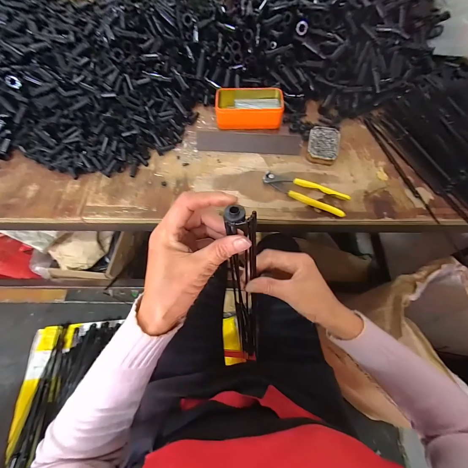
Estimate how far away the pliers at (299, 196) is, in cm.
49.1
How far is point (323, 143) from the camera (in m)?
0.523
